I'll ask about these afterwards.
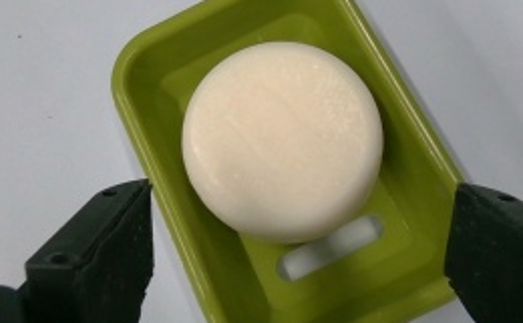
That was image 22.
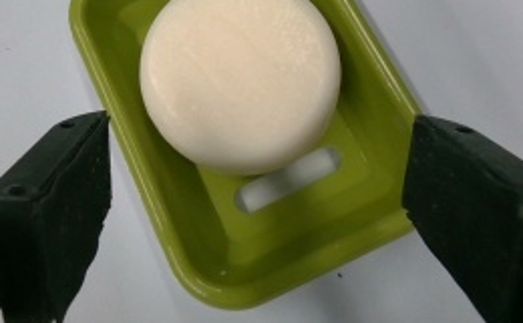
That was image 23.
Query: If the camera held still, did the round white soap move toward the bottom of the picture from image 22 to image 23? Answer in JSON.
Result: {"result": "no"}
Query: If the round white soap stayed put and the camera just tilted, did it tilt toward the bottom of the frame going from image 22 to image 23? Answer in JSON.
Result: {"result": "yes"}
